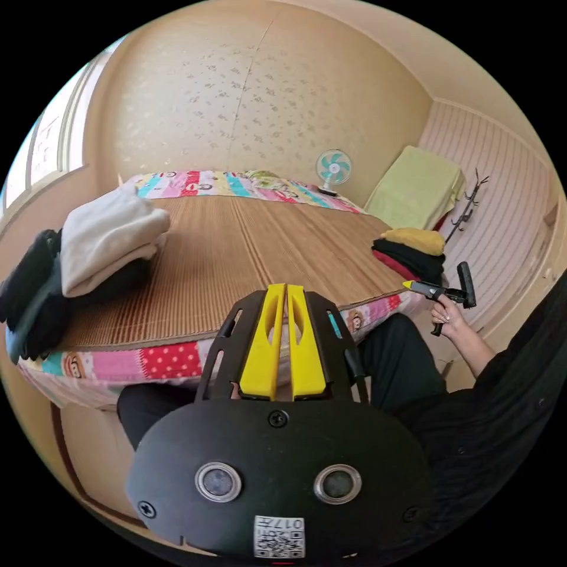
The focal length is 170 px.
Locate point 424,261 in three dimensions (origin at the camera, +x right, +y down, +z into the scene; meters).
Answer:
(0.722, -0.140, 0.676)

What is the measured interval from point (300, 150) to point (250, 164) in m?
0.59

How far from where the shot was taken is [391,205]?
1988 millimetres

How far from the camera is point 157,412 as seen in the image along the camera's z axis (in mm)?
194

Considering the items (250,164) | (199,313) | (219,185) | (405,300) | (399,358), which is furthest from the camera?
(250,164)

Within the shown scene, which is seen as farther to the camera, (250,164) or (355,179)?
(355,179)

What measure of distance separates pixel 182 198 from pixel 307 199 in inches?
38.22

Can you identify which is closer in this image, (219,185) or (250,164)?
(219,185)

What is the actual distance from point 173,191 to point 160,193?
8.9 centimetres

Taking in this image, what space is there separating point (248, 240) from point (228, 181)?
1.02 m

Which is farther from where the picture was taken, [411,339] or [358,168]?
[358,168]

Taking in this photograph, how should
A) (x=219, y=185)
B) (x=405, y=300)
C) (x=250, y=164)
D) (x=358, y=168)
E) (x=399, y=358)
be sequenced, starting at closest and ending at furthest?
1. (x=399, y=358)
2. (x=405, y=300)
3. (x=219, y=185)
4. (x=250, y=164)
5. (x=358, y=168)

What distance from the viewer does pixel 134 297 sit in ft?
1.02

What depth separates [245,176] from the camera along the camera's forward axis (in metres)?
1.40

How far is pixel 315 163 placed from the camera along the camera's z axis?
162.5cm

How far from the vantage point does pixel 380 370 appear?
0.44 metres

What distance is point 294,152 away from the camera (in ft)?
4.83

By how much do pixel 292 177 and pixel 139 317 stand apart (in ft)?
6.52

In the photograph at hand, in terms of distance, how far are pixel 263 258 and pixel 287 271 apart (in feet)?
0.31

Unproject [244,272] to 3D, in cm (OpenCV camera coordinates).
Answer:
(-11.5, -4.6, 46.4)

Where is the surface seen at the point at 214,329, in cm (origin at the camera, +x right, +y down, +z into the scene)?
(-14.4, 8.1, 31.5)

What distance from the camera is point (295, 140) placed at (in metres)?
1.38

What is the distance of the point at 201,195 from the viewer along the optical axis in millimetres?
835
